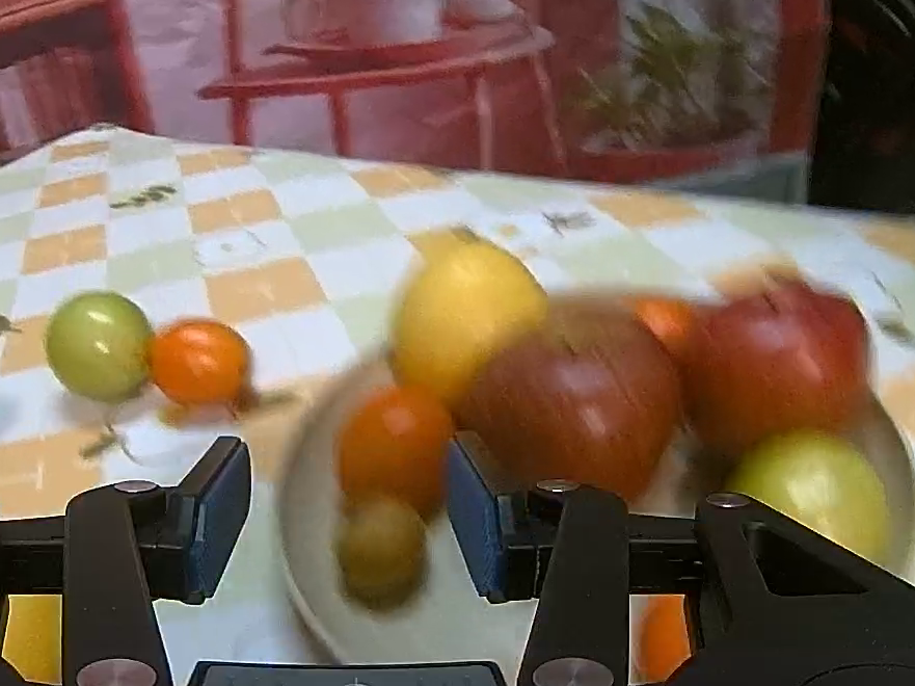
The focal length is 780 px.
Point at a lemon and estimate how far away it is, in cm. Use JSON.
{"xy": [472, 295], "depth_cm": 24.2}
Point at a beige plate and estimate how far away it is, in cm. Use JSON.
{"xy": [448, 618], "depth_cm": 19.5}
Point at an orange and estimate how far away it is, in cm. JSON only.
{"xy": [391, 445], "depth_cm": 22.4}
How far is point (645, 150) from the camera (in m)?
1.068
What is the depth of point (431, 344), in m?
0.243
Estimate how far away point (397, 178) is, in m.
0.492
